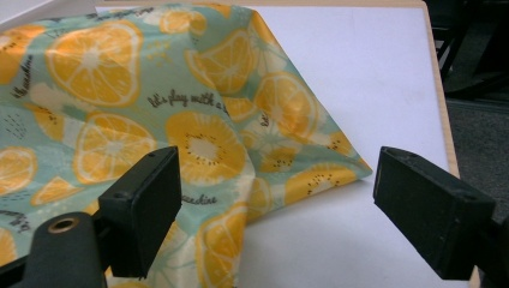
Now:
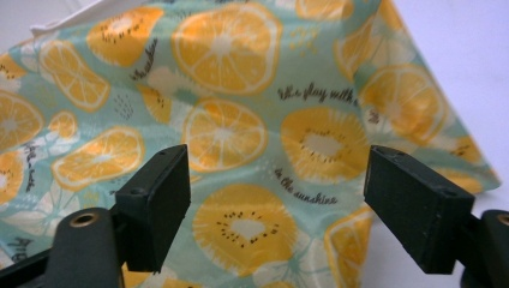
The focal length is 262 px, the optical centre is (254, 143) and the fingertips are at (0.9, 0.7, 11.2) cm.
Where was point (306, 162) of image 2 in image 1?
[192, 166]
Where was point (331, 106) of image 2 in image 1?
[195, 109]
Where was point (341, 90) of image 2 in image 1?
[200, 94]
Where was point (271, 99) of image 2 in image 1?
[146, 107]
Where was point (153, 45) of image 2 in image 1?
[28, 61]
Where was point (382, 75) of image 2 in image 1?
[265, 82]
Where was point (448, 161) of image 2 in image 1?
[328, 155]
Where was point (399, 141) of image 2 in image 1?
[286, 140]
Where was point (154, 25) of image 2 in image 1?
[30, 43]
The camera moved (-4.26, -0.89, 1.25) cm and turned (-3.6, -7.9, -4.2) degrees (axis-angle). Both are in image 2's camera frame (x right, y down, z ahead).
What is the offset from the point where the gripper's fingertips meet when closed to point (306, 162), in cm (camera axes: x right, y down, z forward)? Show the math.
In image 1: (192, 166)
Lens distortion: small
Without the rotation = (192, 166) rotated by (3.6, 7.9, 4.2) degrees = (228, 146)
Shift in x = 228 - 306 = -78 px
Pixels from centre = 228 - 254 = -26 px
Depth = (focal length · move right - pixels from centre · move ahead) / shift = (262 · (-4.26) - (-26) · 1.25) / (-78) = (-1116.12 - (-32.5)) / (-78) = -1083.62 / (-78) = 13.9 cm
Right of the camera = (x - centre x) · depth / focal length = (306 - 254) · 13.9 / 262 = 2.8 cm
Down from the camera = (y - centre y) · depth / focal length = (162 - 143) · 13.9 / 262 = 1.0 cm
From the fingertips = (right, down, depth) - fingertips = (2.8, 1.0, 13.9) - (0.9, 0.7, 11.2) = (1.9, 0.3, 2.7) cm
Between the fingers? no
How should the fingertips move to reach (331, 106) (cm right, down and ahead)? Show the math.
In image 1: (195, 109)
Lens distortion: small
Without the rotation = (195, 109) rotated by (3.6, 7.9, 4.2) degrees = (235, 90)
Shift in x = 235 - 331 = -96 px
Pixels from centre = 235 - 254 = -19 px
Depth = (focal length · move right - pixels from centre · move ahead) / shift = (262 · (-4.26) - (-19) · 1.25) / (-96) = (-1116.12 - (-23.75)) / (-96) = -1092.37 / (-96) = 11.4 cm
Right of the camera = (x - centre x) · depth / focal length = (331 - 254) · 11.4 / 262 = 3.4 cm
Down from the camera = (y - centre y) · depth / focal length = (106 - 143) · 11.4 / 262 = -1.6 cm
From the fingertips = (right, down, depth) - fingertips = (3.4, -1.6, 11.4) - (0.9, 0.7, 11.2) = (2.5, -2.3, 0.2) cm
Between the fingers? no
